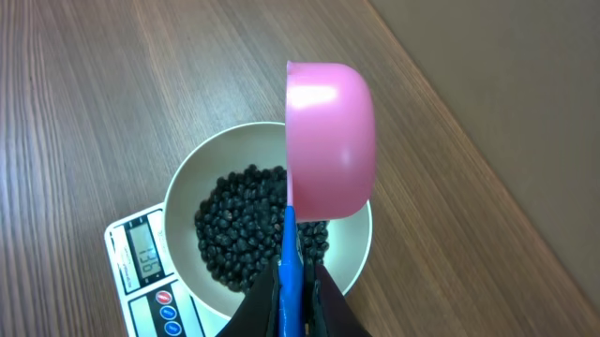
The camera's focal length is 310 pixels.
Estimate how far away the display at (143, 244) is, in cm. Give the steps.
Actual size ≈ 4.9 cm
Edges: (138, 225), (151, 273)
Size in the image = √((151 - 138)² + (273 - 225)²) = 50 px
Distance from the camera = focal length × actual size / size in the image = 310 × 4.9 / 50 = 30.4 cm
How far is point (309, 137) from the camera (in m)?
0.126
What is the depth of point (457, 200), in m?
0.392
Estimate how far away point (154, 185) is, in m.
0.343
